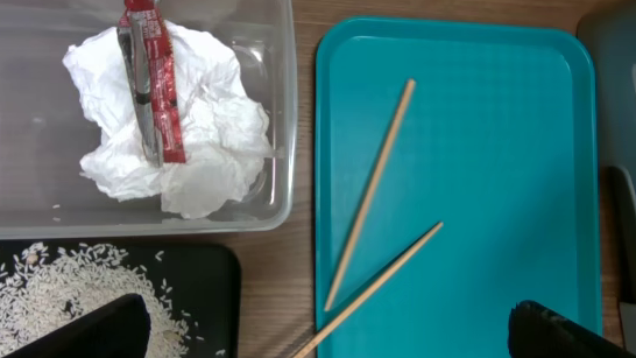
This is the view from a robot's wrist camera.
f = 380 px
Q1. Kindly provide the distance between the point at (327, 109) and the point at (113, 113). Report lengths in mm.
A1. 192 mm

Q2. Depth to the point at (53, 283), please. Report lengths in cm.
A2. 33.7 cm

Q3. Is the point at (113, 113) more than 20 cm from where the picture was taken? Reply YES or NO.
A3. YES

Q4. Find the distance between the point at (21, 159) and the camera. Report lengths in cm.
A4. 34.0 cm

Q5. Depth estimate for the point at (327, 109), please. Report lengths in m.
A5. 0.376 m

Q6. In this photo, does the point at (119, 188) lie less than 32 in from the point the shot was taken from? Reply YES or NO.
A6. YES

